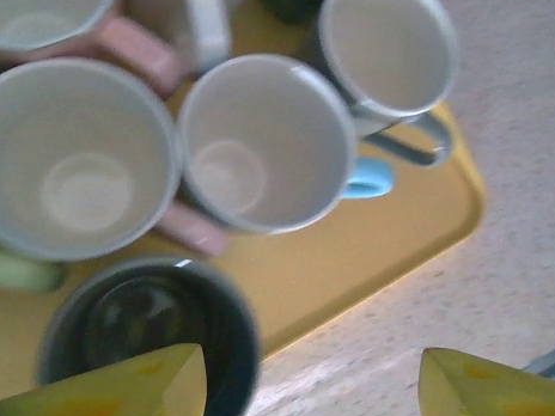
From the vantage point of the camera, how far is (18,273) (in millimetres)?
185

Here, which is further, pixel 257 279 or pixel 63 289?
pixel 257 279

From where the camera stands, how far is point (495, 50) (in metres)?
0.395

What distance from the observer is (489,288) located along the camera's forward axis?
0.362 m

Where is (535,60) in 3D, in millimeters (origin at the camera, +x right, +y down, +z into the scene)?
(236, -135, 408)

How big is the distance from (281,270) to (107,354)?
0.378ft

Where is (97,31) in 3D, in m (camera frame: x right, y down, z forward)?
(-0.073, -0.072, 0.192)

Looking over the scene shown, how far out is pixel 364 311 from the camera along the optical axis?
32.8cm

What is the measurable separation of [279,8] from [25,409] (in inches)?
11.64

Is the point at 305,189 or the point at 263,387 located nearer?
the point at 305,189

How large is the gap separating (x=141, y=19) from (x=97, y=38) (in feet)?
0.230

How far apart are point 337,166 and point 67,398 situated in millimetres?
174

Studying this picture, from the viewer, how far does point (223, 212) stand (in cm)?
20.0

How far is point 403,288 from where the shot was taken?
1.114 feet

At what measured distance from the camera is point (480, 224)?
0.366m

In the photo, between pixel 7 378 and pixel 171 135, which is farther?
pixel 7 378

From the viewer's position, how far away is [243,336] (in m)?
0.192
